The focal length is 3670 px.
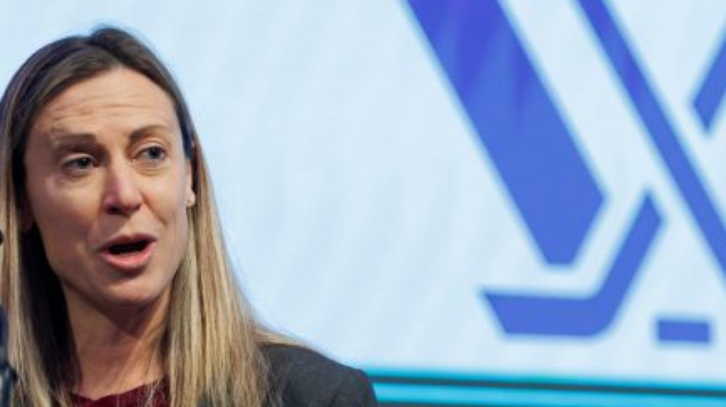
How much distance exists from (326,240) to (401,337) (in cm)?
24

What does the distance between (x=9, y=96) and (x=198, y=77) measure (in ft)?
6.29

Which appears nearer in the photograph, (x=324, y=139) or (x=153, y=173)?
(x=153, y=173)

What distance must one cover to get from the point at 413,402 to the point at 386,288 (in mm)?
226

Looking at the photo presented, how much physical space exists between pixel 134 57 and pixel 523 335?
6.56 ft

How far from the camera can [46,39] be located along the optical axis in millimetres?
7162

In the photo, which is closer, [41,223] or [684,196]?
[41,223]

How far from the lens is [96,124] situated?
505 cm

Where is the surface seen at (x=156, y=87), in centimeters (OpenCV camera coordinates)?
(-29, -16, 522)

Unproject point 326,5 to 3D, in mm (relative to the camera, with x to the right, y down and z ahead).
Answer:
(-73, -390, 7250)

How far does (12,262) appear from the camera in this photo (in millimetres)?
5261

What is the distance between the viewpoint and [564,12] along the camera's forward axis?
7.30 metres

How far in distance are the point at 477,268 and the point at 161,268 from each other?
218 cm

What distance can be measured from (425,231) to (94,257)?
2191 millimetres

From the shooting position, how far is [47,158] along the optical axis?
5.13 meters

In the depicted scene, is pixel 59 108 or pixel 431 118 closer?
pixel 59 108

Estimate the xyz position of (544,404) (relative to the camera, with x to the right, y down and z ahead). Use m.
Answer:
(0.35, 0.39, 7.11)

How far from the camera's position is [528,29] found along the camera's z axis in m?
7.29

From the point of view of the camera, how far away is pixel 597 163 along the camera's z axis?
722cm

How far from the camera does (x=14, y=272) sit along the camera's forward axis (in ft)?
17.2

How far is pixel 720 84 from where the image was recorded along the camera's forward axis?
7.31 m
